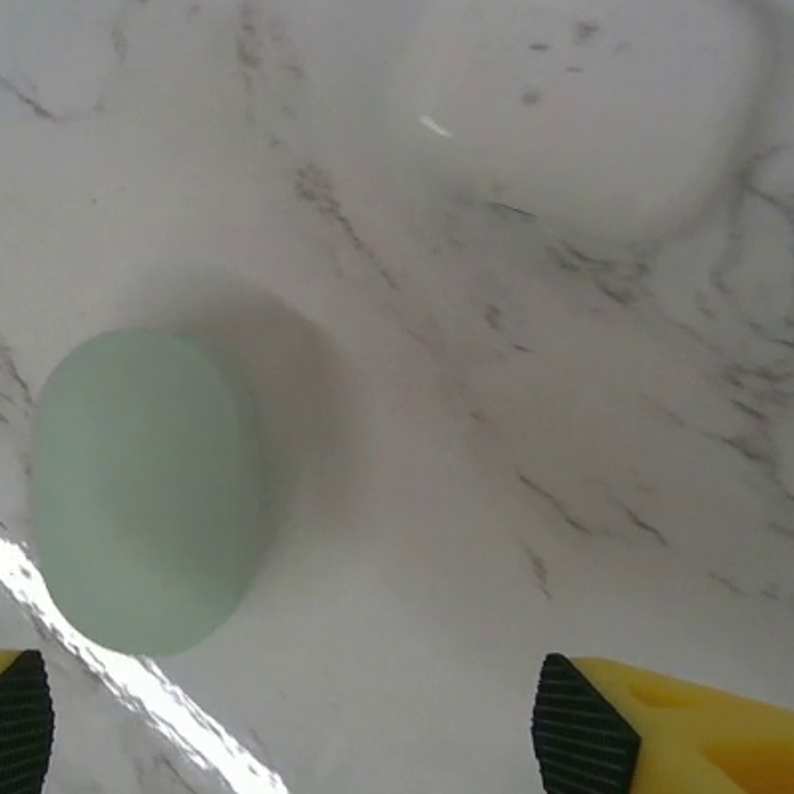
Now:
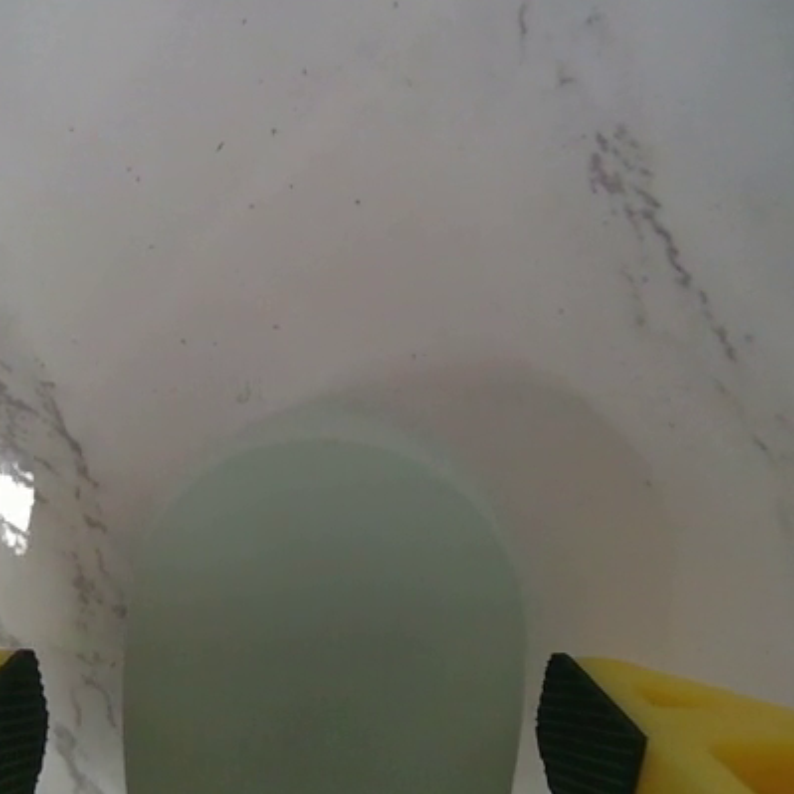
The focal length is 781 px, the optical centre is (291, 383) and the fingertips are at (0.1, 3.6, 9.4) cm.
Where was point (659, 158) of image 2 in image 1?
[334, 178]
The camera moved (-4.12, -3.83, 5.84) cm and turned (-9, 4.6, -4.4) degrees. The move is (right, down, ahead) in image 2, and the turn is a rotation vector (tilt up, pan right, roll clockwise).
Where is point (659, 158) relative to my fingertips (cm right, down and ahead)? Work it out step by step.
Match in image 1: (334, 178)
Lens distortion: small
Without the rotation = (334, 178) rotated by (9, -4.6, 4.4) degrees = (293, 42)
Shift in x = 293 - 659 = -366 px
Pixels from centre = 293 - 291 = 2 px
Depth = (focal length * move right - pixels from centre * move ahead) / shift = (781 * (-4.12) - 2 * 5.84) / (-366) = (-3217.72 - 11.68) / (-366) = -3229.4 / (-366) = 8.8 cm
Right of the camera = (x - centre x) * depth / focal length = (659 - 291) * 8.8 / 781 = 4.1 cm
Down from the camera = (y - centre y) * depth / focal length = (158 - 383) * 8.8 / 781 = -2.5 cm
From the fingertips = (right, down, depth) - fingertips = (4.1, -2.5, 8.8) - (0.1, 3.6, 9.4) = (4.0, -6.1, -0.6) cm
Between the fingers? no
